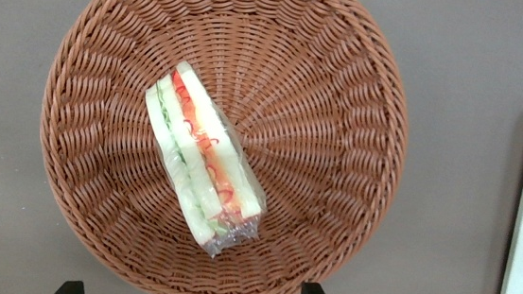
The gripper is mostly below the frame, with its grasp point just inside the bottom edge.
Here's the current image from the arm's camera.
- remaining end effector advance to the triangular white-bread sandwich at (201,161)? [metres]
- Around 0.097 m forward.
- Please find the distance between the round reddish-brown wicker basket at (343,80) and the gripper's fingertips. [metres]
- I estimate 0.230 m.
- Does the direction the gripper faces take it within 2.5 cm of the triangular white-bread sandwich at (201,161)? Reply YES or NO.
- NO
